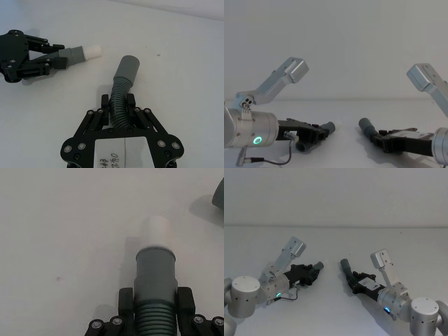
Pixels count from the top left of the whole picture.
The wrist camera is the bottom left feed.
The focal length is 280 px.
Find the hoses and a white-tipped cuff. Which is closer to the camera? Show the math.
Hoses: pixel (154, 332), depth ≈ 13.9 cm
White-tipped cuff: pixel (157, 230), depth ≈ 17.4 cm
Depths: 13.9 < 17.4
Closer to the camera: hoses
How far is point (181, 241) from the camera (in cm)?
21.7
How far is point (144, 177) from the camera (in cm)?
25.6
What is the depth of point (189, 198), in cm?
24.6
